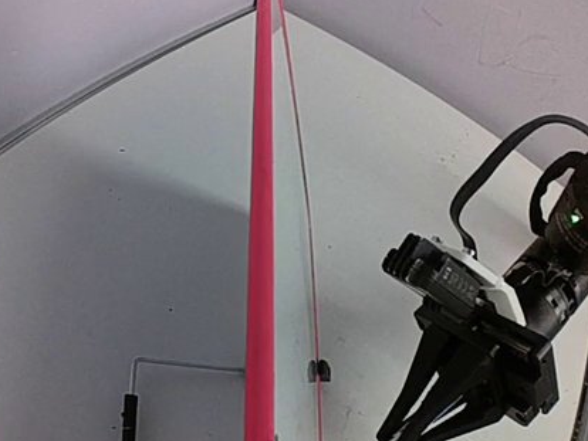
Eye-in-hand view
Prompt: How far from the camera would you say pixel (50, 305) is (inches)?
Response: 15.1 inches

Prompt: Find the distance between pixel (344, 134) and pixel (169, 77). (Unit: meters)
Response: 0.247 meters

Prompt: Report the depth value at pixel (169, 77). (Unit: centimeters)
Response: 62.0 centimeters

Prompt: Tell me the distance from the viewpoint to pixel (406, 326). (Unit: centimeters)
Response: 47.6 centimeters

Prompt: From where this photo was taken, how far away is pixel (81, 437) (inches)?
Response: 12.8 inches

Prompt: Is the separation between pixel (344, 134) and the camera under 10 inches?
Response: no

